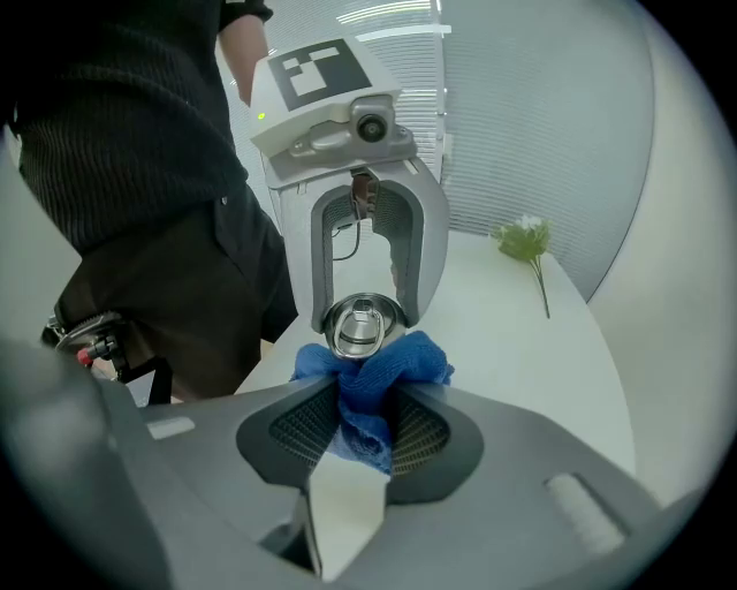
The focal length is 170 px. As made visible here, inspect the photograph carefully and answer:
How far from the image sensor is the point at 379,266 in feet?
1.364

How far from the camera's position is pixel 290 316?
0.319 meters

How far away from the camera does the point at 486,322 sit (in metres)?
0.266

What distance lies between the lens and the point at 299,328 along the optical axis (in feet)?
0.908

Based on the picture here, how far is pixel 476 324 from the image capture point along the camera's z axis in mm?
265

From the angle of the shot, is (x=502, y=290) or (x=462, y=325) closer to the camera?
(x=462, y=325)

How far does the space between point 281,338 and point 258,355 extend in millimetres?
85

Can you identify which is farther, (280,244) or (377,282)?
(377,282)

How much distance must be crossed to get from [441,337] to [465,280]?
0.165 metres

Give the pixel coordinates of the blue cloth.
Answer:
(374, 371)

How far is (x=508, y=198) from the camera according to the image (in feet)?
1.941

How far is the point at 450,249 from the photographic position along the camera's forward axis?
45.4 centimetres

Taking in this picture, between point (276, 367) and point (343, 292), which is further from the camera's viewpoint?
point (343, 292)

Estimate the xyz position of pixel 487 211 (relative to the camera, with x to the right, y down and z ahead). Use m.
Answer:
(0.546, -0.363, 0.670)

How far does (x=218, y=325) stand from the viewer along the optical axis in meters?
0.201

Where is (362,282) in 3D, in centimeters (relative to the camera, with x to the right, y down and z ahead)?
(-1.5, -1.6, 37.7)

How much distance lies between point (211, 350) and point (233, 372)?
0.060m

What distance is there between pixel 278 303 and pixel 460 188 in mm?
844
